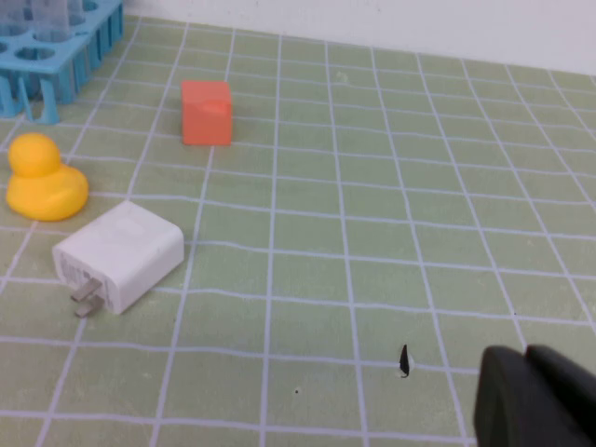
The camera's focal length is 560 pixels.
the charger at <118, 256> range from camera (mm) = 302
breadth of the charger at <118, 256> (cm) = 6.6
